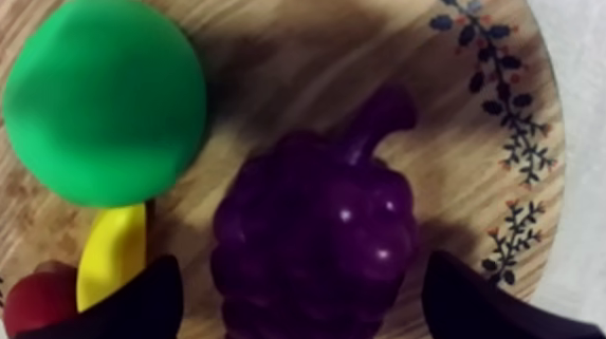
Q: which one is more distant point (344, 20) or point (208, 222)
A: Point (208, 222)
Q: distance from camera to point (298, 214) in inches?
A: Around 4.4 inches
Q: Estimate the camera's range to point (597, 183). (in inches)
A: Around 5.9 inches
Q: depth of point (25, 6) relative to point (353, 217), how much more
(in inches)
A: Around 1.2 inches
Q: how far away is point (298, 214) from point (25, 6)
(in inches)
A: Around 5.8 inches
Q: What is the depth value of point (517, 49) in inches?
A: Around 5.0 inches
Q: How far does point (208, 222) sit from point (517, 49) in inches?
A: Around 5.5 inches
